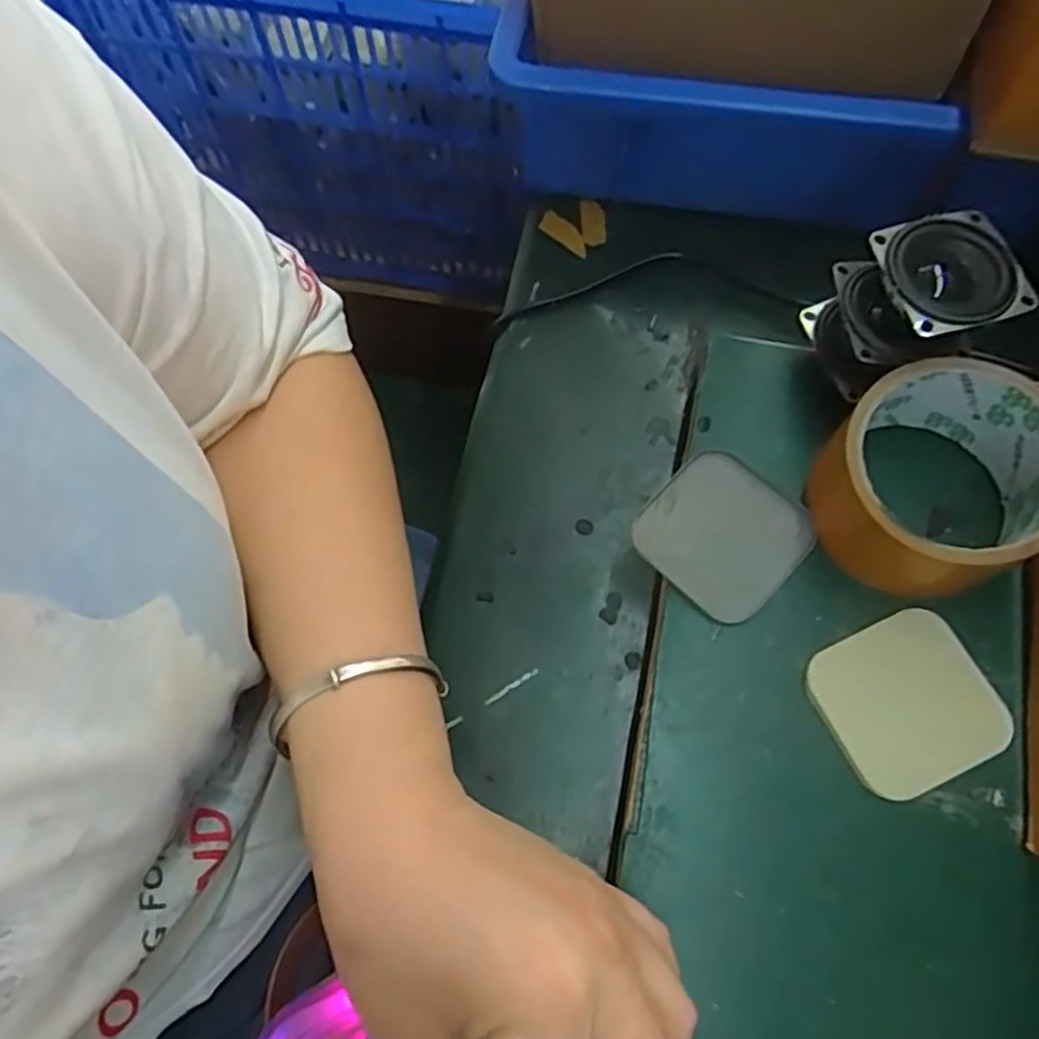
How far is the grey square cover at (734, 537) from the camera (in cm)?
32.5
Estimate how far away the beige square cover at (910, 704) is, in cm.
29.9
